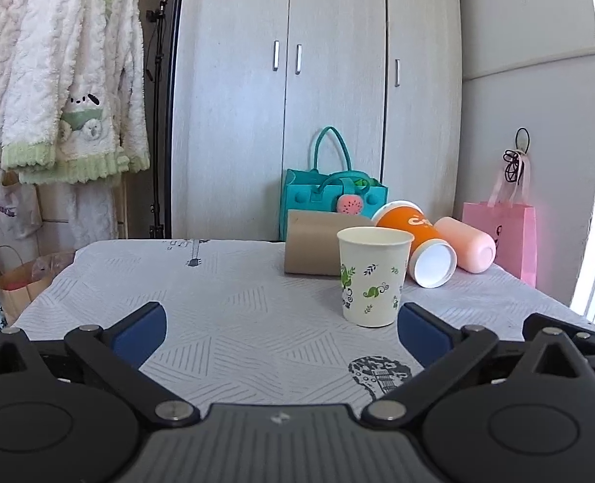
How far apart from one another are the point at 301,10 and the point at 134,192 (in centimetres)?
83.7

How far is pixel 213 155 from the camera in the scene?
104.2cm

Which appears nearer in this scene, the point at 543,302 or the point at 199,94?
the point at 543,302

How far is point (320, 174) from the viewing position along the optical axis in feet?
3.460

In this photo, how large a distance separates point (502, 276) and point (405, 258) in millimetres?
258

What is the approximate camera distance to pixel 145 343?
0.115m

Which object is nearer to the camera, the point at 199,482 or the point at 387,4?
the point at 199,482

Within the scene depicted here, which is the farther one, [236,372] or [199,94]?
[199,94]

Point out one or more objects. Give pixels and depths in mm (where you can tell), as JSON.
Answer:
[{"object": "brown cup", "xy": [315, 249], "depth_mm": 402}, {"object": "grey patterned cloth", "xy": [225, 310], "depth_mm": 328}, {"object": "orange cup", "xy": [419, 244]}, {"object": "pink cup", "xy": [466, 250], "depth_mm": 459}]

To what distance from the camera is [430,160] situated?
1237 millimetres

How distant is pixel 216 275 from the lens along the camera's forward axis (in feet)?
1.329

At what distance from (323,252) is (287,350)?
15.5 cm

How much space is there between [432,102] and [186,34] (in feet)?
2.848

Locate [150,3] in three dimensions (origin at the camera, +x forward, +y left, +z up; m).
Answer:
(1.060, 0.545, 0.890)

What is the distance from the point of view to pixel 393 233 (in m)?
0.340

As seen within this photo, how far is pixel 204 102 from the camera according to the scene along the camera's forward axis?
38.99 inches

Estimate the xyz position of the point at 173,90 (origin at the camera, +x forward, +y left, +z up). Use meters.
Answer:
(0.945, 0.359, 0.437)

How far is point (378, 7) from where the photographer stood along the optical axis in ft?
3.366
